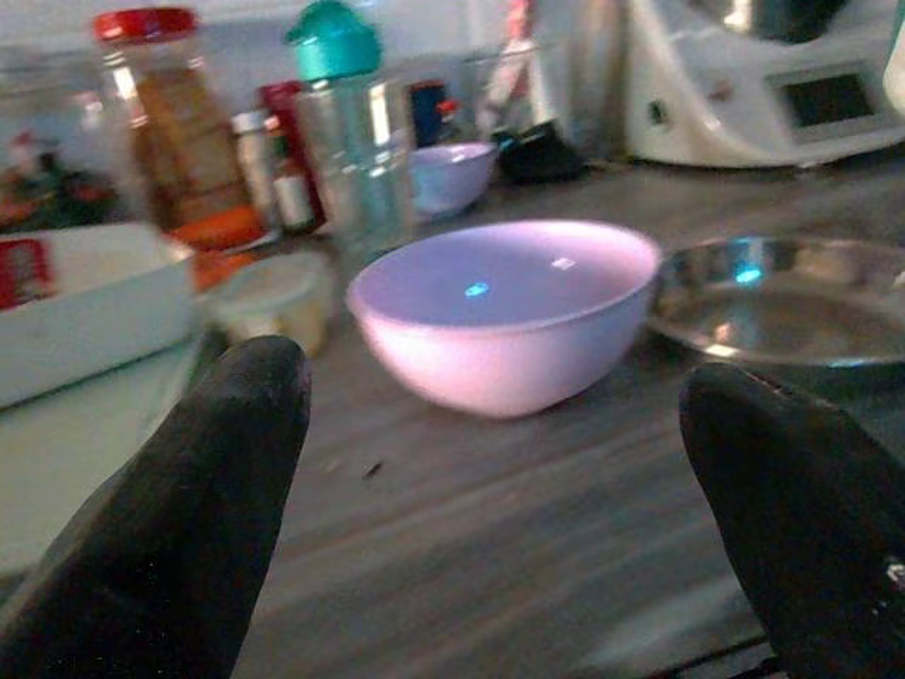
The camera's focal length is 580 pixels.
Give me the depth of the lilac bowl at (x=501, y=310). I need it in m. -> Approximately 0.319 metres.
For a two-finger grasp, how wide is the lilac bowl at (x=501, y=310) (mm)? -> Approximately 124 millimetres.
